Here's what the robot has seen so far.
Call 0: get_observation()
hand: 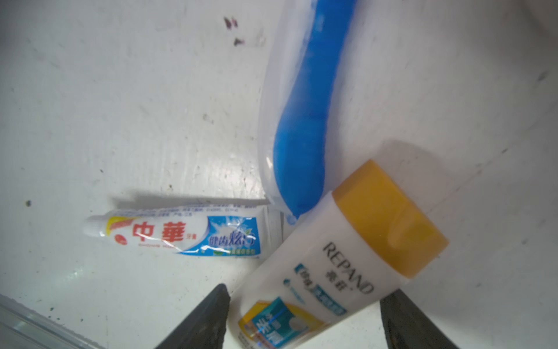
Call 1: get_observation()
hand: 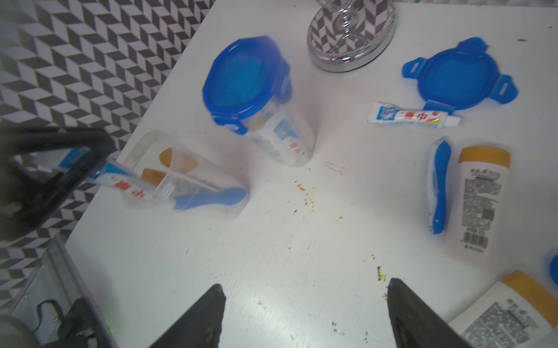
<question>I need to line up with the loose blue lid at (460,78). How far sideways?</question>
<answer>Measured sideways from the fingers, the position of the loose blue lid at (460,78) is 21.2 cm right.</answer>
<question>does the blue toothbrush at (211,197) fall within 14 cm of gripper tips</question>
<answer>No</answer>
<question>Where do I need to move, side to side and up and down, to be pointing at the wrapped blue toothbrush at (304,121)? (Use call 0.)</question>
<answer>To point right at the wrapped blue toothbrush at (304,121), I need to shift 0.3 cm right and 7.4 cm up.</answer>
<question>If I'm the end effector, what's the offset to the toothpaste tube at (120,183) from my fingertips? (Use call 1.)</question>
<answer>Relative to the gripper's fingertips, the toothpaste tube at (120,183) is positioned 16.6 cm left, 0.4 cm up and 10.1 cm forward.</answer>
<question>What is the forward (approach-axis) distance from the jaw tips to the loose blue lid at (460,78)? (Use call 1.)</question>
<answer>The loose blue lid at (460,78) lies ahead of the gripper tips, along the gripper axis, by 22.1 cm.</answer>
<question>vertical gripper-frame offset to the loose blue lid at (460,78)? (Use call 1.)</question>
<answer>The up/down offset of the loose blue lid at (460,78) from the tool axis, in the gripper's frame, is 8.8 cm up.</answer>
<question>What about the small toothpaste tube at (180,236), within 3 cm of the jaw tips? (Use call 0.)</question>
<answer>No</answer>
